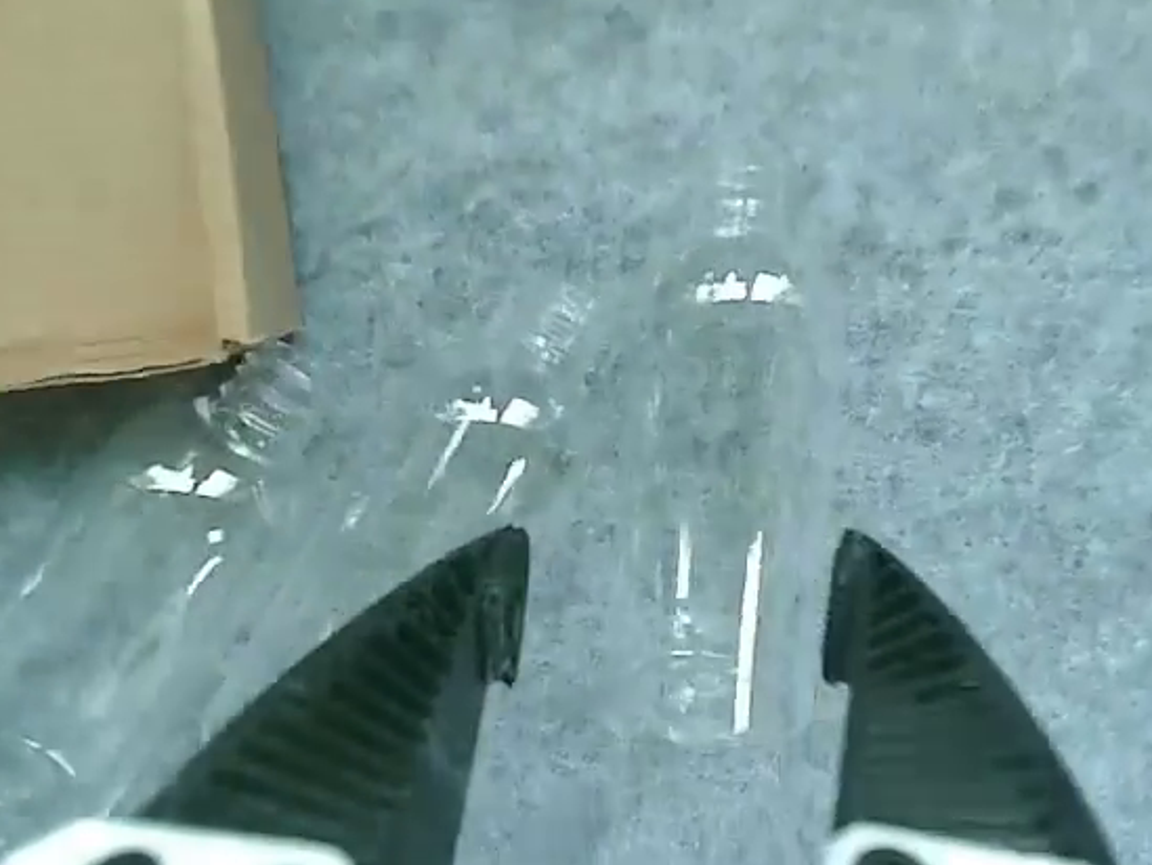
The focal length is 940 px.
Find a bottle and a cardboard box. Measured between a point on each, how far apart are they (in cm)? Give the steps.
Bottle: at (59, 689), depth: about 20.5 cm
Cardboard box: at (101, 231), depth: about 19.4 cm
Gap across the image: about 9.8 cm
Depth gap = 20.5 - 19.4 = 1.1 cm
Total distance = sqrt(gap across the image^2 + depth gap^2) = sqrt(9.8^2 + 1.1^2) = 9.9 cm
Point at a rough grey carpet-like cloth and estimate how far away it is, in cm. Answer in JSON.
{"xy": [1001, 64], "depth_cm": 20.2}
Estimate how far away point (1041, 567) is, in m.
0.21
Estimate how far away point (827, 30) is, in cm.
20.0
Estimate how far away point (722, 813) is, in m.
0.22
